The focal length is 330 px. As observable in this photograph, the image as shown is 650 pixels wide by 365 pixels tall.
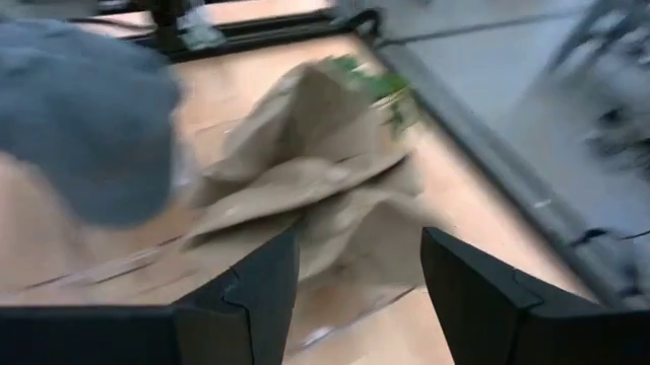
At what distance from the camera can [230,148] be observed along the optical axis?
10.38 inches

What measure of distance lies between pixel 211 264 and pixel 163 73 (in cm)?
22.4

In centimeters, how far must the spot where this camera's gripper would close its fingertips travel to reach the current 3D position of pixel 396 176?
15.1

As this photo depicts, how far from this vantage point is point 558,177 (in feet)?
5.732

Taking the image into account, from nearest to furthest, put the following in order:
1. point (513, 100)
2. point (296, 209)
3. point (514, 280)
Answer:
point (514, 280) < point (296, 209) < point (513, 100)

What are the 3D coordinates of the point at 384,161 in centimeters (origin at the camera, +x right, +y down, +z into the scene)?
(4.6, -1.8, 25.9)

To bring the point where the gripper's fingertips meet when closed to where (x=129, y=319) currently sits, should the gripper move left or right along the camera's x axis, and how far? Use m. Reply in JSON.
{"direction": "left", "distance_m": 0.032}

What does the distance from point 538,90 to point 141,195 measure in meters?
2.591

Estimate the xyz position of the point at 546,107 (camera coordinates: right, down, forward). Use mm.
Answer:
(1444, -501, 2118)

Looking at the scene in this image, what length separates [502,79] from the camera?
88.56 inches

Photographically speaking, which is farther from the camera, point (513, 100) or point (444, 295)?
point (513, 100)

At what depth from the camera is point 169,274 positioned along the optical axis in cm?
37.0

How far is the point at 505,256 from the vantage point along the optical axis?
442mm

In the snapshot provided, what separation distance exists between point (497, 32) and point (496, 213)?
2.747 metres

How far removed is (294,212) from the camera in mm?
233

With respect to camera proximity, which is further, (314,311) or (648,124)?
(648,124)

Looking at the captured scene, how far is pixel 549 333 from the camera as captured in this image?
5.1 cm

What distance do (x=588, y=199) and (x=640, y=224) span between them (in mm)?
259

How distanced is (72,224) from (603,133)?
8.703ft

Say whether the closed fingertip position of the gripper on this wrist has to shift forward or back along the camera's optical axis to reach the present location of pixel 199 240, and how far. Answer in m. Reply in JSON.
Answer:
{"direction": "forward", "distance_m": 0.108}

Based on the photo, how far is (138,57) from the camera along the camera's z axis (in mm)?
317

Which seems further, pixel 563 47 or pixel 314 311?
pixel 563 47

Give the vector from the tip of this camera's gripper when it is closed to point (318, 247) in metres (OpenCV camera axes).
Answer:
(-0.016, 0.025, 0.114)

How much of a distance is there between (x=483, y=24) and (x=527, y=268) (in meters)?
2.858

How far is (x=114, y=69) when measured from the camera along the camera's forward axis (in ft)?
0.980

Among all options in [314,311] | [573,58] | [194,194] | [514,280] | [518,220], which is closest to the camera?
[514,280]

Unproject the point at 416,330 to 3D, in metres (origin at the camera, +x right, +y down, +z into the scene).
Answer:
(0.103, 0.166, 0.370)
